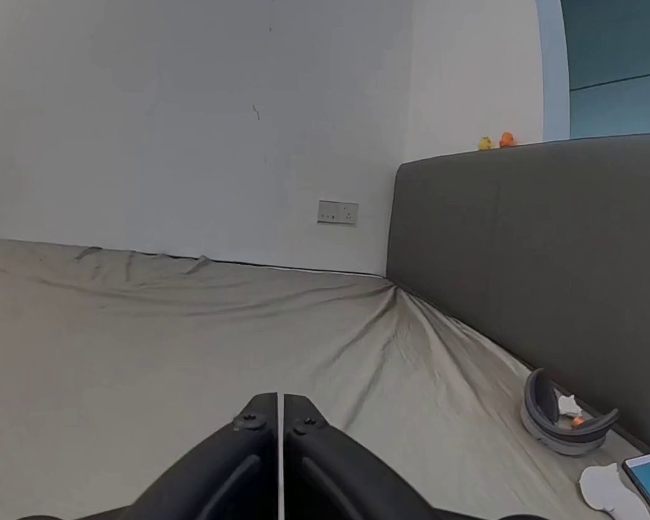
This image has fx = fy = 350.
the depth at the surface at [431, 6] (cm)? Around 121.9 cm.
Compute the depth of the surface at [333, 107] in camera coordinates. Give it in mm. Around 1410 mm.
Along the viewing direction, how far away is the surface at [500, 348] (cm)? Around 78.0 cm.
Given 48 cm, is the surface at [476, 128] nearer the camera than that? No.
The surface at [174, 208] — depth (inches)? Around 53.4 in.
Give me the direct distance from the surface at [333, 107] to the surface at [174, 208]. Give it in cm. Around 79.9 cm.
